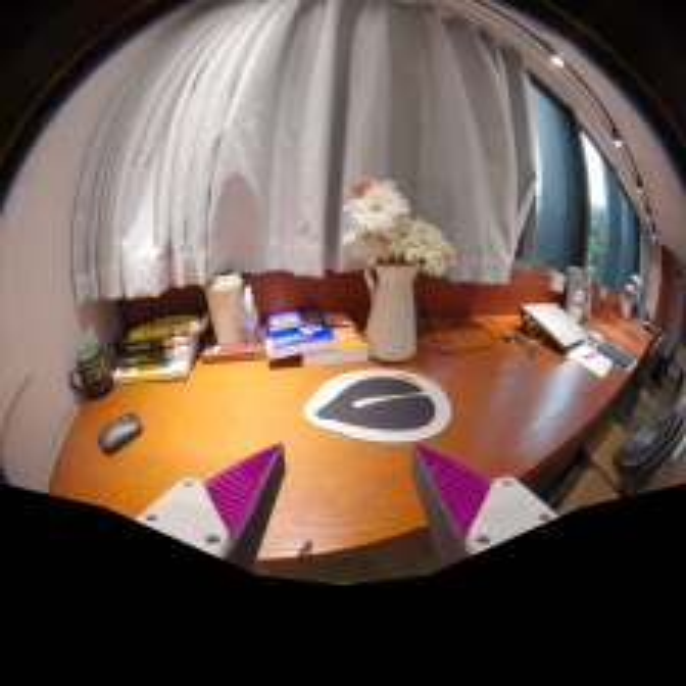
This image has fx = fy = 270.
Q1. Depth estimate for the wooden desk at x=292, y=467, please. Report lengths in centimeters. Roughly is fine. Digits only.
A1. 34

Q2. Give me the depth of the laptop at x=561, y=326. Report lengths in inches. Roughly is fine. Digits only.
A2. 29

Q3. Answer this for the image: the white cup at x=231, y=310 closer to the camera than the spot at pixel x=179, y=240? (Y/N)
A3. N.

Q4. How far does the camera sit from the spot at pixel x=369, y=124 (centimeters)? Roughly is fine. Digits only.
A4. 46

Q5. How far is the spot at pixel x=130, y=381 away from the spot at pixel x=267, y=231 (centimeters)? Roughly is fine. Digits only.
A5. 50

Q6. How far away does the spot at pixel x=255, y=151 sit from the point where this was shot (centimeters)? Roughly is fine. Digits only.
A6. 44

